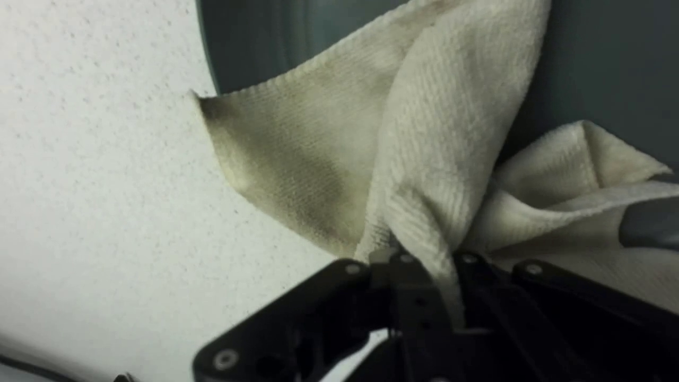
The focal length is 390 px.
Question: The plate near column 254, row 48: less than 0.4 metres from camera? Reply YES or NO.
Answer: YES

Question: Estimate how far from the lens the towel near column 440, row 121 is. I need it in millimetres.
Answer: ~138 millimetres

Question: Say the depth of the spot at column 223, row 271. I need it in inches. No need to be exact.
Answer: ~12 inches

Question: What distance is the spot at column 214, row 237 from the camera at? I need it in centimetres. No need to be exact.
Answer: ~28 centimetres

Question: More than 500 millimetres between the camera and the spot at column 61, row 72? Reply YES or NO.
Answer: NO

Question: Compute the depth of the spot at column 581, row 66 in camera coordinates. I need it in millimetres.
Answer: ~151 millimetres

